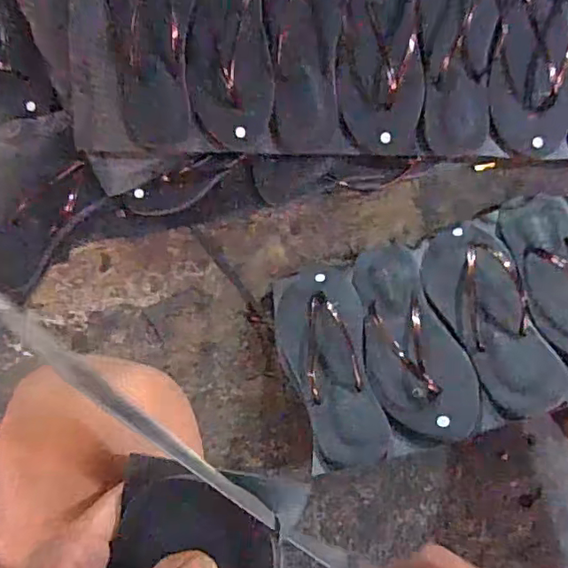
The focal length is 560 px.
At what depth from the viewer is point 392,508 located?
61.8cm

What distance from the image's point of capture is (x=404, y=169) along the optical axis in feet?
2.40

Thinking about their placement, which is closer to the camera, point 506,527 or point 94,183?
point 506,527

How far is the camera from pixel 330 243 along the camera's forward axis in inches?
28.97

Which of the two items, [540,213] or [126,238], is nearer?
[540,213]

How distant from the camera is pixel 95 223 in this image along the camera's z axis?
29.65 inches

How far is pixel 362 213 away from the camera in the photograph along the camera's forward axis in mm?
738

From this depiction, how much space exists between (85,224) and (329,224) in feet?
1.05

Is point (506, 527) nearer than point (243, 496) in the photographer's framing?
No

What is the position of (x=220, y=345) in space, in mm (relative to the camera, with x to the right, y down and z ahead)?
(-81, 80, 701)

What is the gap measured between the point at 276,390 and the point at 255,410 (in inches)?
1.41

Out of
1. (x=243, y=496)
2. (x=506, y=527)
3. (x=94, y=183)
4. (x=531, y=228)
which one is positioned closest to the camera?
(x=243, y=496)

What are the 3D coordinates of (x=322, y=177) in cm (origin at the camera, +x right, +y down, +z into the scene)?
(4.8, -13.0, 74.1)

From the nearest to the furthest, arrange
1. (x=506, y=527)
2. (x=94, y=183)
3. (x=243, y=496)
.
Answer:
(x=243, y=496)
(x=506, y=527)
(x=94, y=183)

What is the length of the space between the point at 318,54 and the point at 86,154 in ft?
1.03

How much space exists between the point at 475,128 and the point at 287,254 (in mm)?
270

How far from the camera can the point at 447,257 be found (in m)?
0.68

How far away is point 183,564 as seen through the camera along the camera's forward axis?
20.7 centimetres

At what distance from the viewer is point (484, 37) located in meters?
0.69

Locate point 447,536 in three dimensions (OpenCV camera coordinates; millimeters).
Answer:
(184, 286, 601)

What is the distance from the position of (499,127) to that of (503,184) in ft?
0.22

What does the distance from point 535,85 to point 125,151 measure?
497 millimetres

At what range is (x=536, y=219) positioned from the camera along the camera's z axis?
67.6 cm
